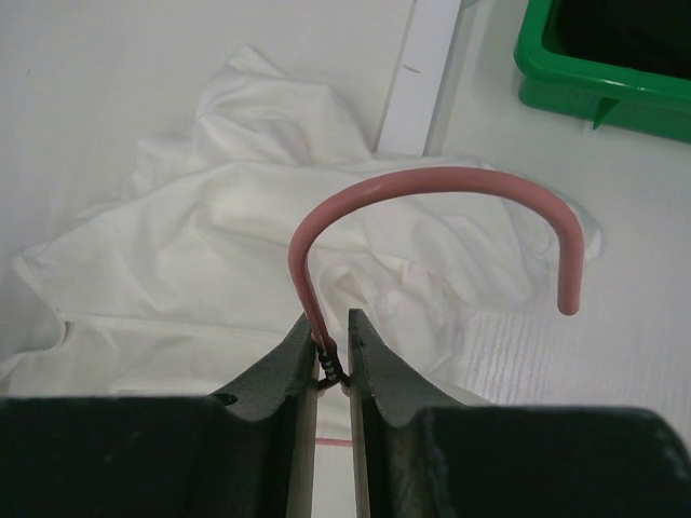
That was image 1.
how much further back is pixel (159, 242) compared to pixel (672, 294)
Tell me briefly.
1.7 inches.
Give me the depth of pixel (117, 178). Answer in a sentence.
I'd estimate 12.2 inches.
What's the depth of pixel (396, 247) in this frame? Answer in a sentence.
It's about 9.3 inches away.
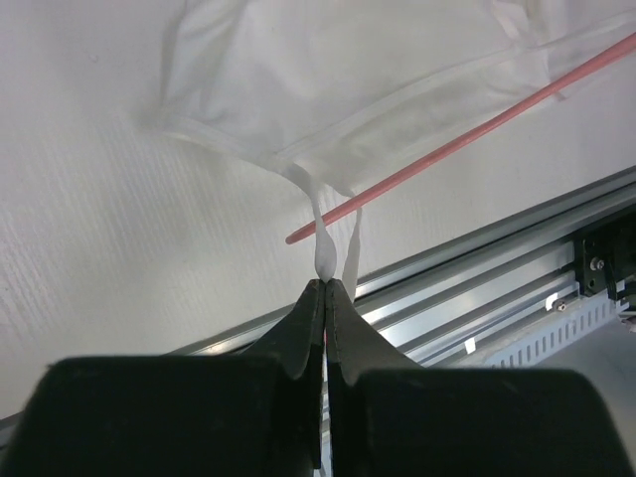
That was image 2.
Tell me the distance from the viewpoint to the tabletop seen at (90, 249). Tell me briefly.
Estimated at 8.3 inches.
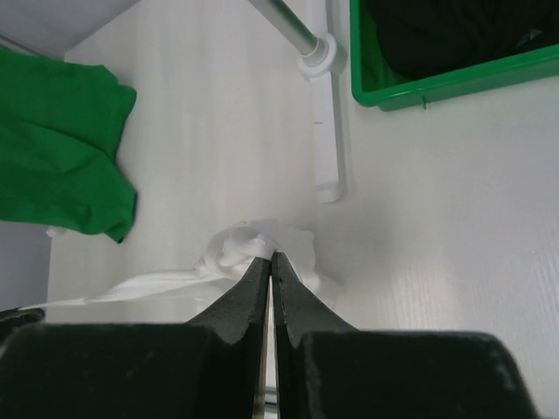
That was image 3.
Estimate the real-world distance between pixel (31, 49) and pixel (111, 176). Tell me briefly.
19.3 inches or so.
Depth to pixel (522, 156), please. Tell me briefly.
Roughly 12.4 inches.
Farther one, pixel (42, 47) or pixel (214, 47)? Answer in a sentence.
That would be pixel (42, 47).
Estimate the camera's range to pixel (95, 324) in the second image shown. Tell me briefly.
Looks like 8.6 inches.
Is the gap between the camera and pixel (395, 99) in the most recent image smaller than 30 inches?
yes
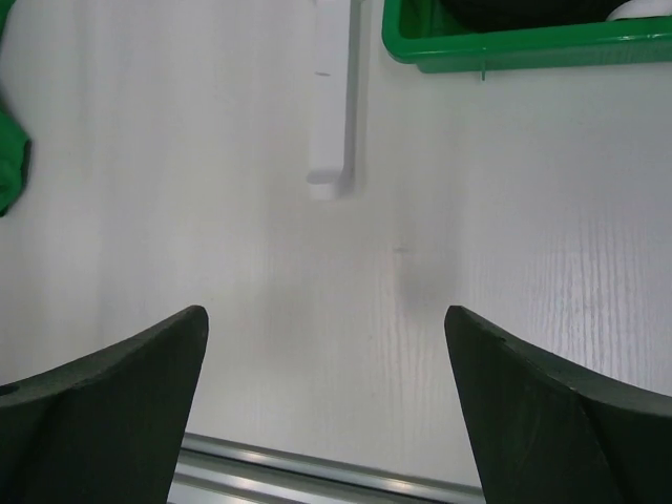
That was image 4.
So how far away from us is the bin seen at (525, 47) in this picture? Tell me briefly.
9.1 inches or so.
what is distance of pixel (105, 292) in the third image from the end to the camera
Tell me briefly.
Approximately 8.5 inches.
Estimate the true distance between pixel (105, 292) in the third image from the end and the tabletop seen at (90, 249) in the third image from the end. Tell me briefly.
Close to 1.0 inches.
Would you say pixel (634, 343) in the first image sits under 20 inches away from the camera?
yes
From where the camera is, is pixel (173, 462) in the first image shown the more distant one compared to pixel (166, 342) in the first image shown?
no
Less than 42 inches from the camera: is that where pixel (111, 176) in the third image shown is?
yes
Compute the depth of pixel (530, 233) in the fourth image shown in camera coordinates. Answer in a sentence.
I'd say 11.2 inches.
